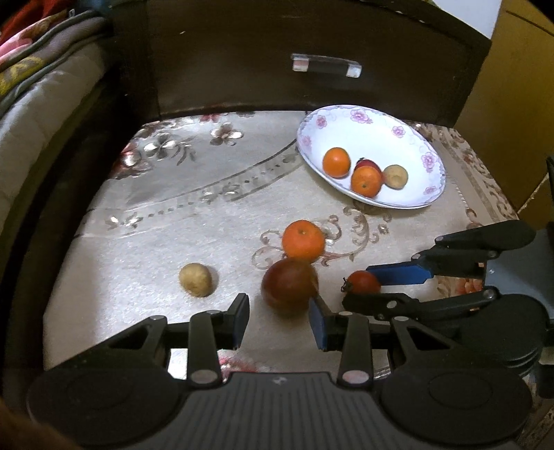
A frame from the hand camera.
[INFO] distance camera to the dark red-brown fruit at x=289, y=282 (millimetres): 170
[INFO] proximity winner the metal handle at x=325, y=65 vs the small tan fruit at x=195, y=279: small tan fruit
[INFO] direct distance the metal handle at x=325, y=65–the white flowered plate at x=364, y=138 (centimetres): 10.8
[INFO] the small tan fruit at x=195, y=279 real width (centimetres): 2.6
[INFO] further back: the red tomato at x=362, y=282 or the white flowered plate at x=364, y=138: white flowered plate
